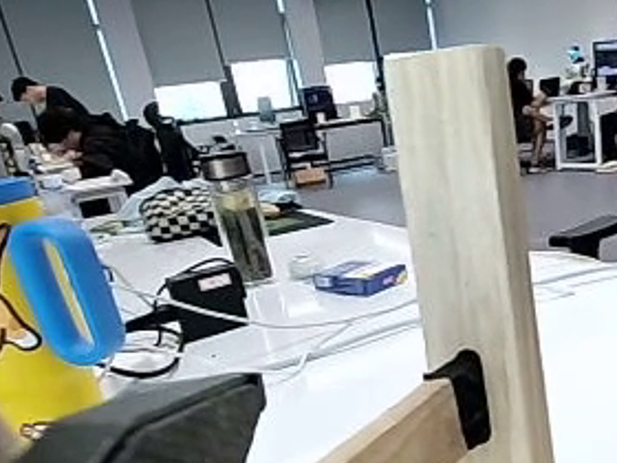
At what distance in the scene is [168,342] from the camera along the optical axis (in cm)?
78.8

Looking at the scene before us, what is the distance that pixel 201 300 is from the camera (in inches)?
31.54

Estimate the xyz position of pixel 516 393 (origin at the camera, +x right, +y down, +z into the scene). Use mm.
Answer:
(63, 49, 194)

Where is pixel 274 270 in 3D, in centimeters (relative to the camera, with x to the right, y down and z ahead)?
(-5.1, 6.1, 106.7)

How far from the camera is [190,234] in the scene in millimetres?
1482

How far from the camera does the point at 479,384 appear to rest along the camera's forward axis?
19.9cm

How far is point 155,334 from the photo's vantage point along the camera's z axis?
811mm

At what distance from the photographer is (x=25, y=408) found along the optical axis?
20.06 inches

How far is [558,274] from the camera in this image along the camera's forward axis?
2.476 feet

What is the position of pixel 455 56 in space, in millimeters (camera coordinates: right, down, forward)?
(44, -52, 206)

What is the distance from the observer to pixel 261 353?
27.91 inches

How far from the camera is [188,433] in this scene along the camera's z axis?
0.078m
